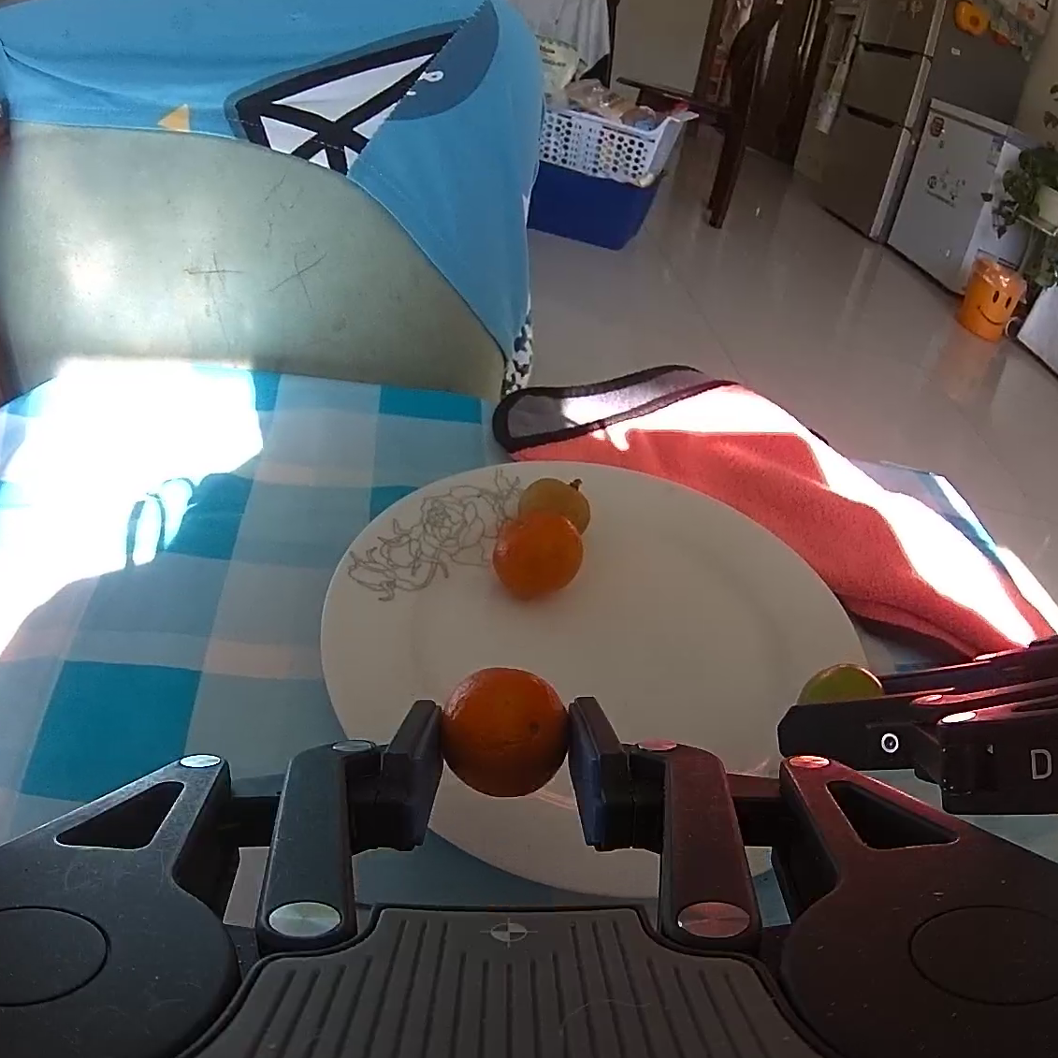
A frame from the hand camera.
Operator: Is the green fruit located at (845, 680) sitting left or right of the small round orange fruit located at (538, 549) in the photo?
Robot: right
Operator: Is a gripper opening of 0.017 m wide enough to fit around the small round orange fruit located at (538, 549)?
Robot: No.
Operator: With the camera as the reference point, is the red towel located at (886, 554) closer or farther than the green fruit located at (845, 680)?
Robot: farther
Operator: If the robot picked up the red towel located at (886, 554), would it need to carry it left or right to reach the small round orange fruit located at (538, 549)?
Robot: left
